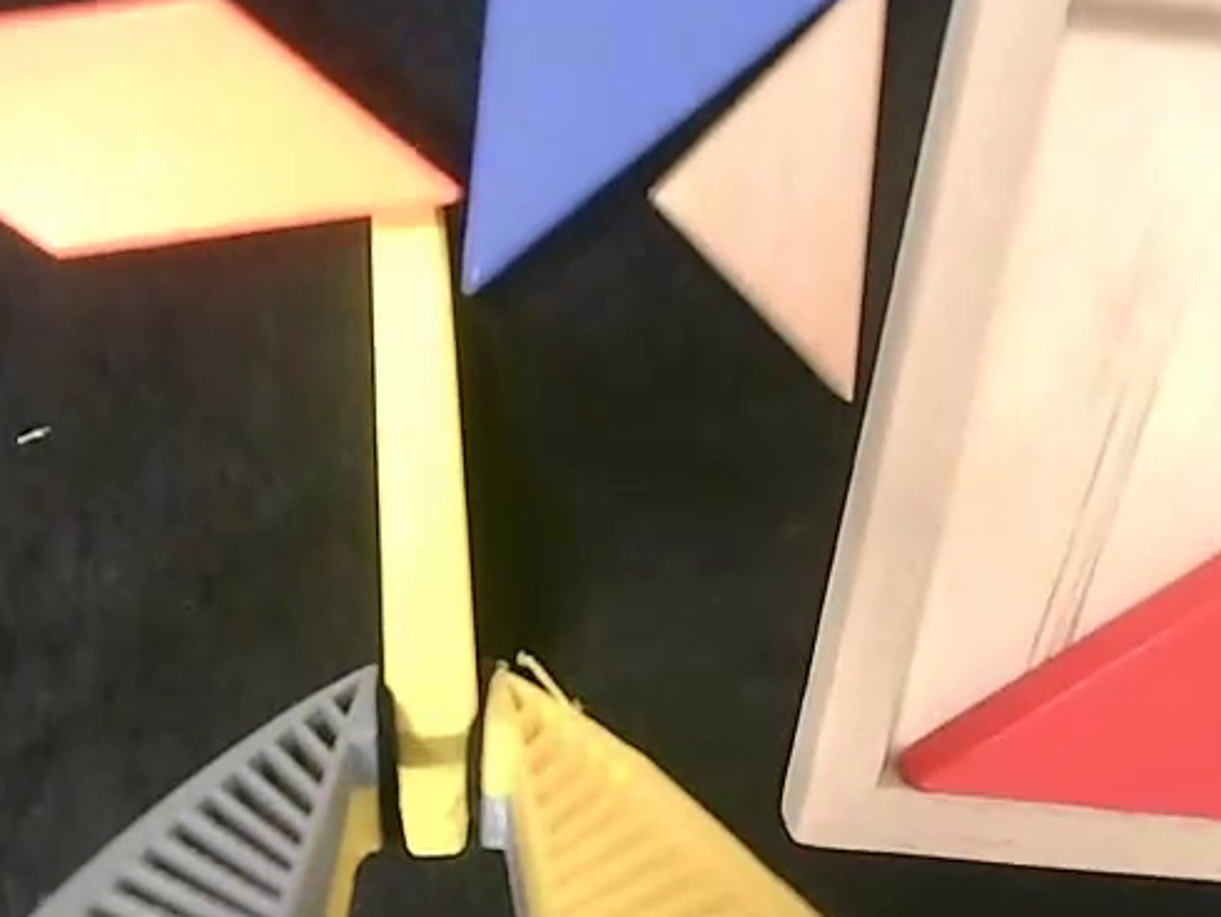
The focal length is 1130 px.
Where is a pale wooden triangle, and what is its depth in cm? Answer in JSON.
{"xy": [796, 185], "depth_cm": 12.8}
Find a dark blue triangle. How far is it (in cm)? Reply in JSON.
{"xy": [634, 61], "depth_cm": 12.2}
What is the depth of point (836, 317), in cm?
13.4
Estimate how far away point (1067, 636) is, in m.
0.152
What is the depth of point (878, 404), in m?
0.138
